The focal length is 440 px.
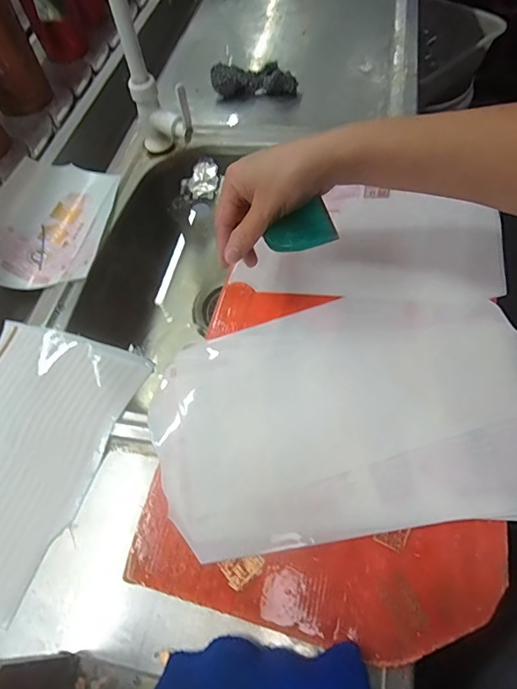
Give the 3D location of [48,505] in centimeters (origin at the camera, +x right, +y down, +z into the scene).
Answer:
(-19.1, 14.6, 39.6)

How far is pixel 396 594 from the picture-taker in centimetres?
30.8

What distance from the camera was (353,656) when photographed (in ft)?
0.923

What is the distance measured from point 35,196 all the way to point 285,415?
16.32 inches

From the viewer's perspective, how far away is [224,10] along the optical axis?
812 mm

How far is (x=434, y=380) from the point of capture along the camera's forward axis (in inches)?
15.36

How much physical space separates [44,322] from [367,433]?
1.174ft

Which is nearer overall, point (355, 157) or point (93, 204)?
point (355, 157)

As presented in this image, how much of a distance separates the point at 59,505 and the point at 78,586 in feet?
0.257

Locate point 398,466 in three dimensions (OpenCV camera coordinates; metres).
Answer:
(0.112, 0.098, 0.350)

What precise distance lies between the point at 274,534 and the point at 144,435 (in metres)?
0.146

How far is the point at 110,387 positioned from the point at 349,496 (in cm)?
26.0

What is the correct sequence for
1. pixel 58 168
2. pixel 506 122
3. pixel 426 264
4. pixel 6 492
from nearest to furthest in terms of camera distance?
pixel 506 122 < pixel 6 492 < pixel 426 264 < pixel 58 168

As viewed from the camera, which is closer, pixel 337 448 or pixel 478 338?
pixel 337 448

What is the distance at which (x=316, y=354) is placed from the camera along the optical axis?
0.413 meters

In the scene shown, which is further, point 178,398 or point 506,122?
point 178,398

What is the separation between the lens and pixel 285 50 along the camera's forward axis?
729mm

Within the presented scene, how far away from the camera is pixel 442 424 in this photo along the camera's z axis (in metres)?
0.366

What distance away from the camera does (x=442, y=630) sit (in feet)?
0.964

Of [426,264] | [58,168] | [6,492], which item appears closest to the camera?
[6,492]

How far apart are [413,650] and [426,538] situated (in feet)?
0.235

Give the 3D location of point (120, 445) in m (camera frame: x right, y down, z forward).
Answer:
(-0.126, 0.093, 0.401)

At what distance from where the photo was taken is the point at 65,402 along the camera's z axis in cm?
44.5
